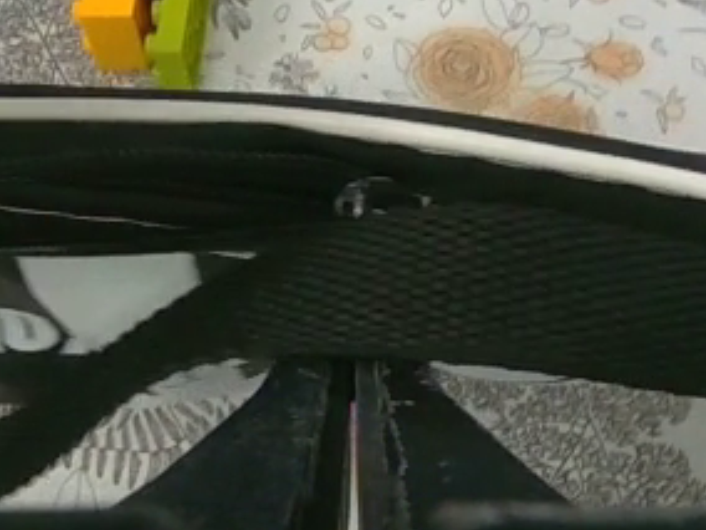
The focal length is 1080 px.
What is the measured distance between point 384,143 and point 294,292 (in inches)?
0.84

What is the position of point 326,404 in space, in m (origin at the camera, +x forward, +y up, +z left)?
(0.105, -0.013, 0.003)

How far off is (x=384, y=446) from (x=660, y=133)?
1.005 feet

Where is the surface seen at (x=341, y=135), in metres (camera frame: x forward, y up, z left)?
(0.131, 0.016, 0.001)

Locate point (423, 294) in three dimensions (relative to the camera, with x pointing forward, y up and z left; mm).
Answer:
(125, -3, -8)

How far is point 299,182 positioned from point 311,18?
11.23 inches

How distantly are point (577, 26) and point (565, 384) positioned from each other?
0.14 meters

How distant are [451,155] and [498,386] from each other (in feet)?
0.71

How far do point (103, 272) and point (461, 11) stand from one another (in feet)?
0.93

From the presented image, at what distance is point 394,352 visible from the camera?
122 millimetres

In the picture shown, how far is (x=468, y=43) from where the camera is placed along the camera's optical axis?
400 mm

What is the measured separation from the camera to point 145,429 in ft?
1.10

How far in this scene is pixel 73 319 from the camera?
6.32 inches

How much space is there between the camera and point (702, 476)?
32.0cm

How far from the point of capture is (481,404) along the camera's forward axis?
13.15 inches

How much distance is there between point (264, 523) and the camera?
76mm

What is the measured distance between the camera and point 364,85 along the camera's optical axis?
39.2 centimetres

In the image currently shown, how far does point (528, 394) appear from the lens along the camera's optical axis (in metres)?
0.34
